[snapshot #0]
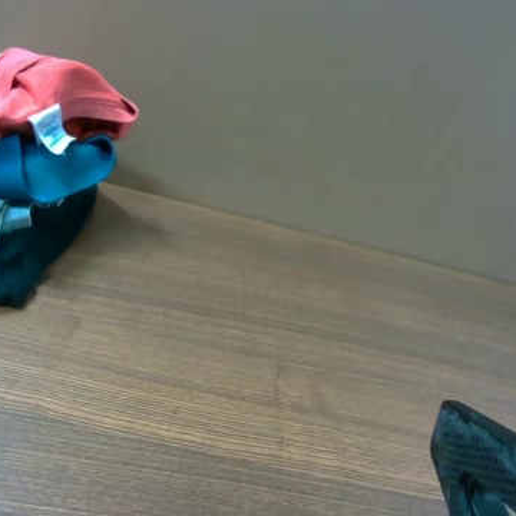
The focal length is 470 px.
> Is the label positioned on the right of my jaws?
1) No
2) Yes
1
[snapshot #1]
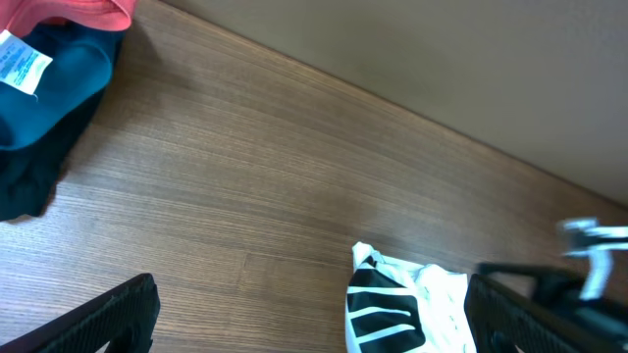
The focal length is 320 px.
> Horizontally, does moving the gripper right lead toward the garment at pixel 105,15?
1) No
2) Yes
1
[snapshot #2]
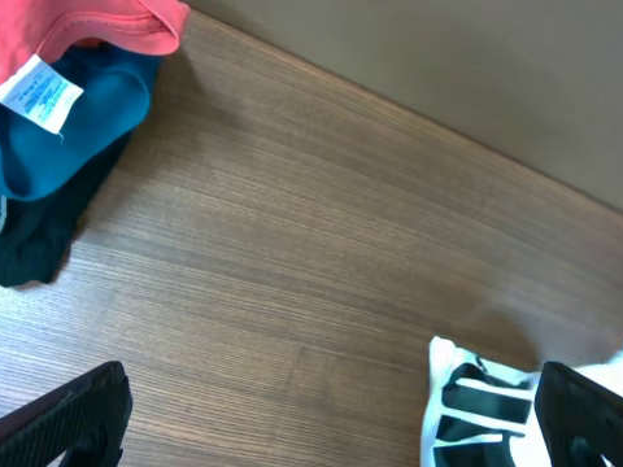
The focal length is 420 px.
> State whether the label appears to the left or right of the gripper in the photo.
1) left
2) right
1
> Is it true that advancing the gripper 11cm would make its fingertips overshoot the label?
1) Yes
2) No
2
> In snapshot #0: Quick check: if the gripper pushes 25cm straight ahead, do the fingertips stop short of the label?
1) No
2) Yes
2
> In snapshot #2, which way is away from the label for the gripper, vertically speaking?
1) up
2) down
2
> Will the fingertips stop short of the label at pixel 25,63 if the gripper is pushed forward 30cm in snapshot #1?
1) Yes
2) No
2
